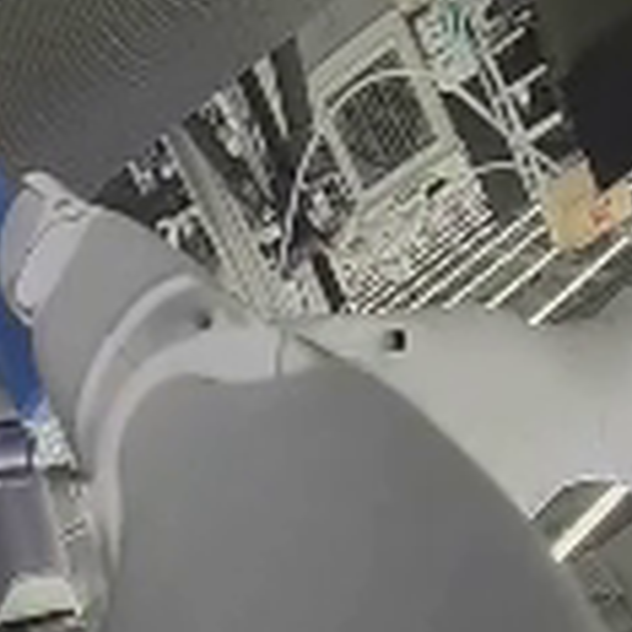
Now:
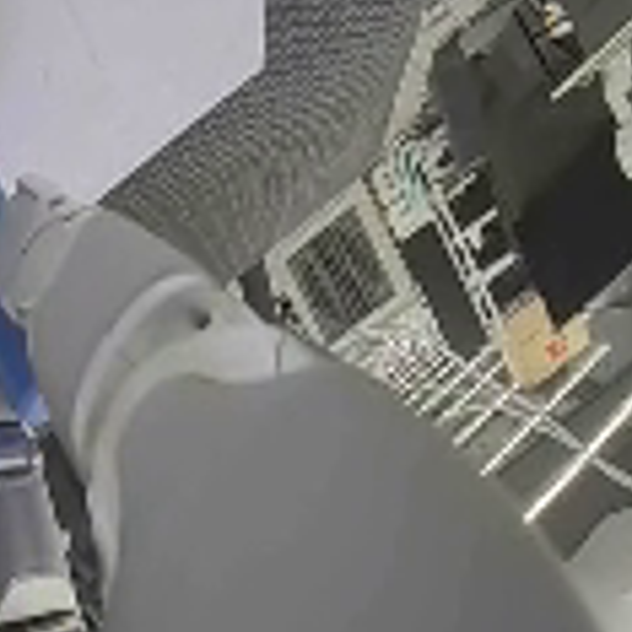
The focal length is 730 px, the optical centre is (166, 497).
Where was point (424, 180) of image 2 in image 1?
[470, 33]
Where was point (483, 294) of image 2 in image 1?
[527, 153]
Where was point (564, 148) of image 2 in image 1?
[616, 7]
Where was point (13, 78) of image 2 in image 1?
out of view
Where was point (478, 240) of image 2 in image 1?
[523, 97]
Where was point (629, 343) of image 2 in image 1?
out of view
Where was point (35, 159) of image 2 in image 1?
out of view
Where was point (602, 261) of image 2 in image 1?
out of view
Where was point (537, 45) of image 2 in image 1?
out of view
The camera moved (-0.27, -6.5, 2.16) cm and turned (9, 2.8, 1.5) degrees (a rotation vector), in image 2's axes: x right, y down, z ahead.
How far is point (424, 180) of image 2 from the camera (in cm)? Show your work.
In image 1: (470, 33)
Lens distortion: too large to triangulate
Depth ≈ 281.6 cm
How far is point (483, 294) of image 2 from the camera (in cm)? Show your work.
In image 1: (527, 153)
Lens distortion: too large to triangulate
Depth ≈ 297.3 cm
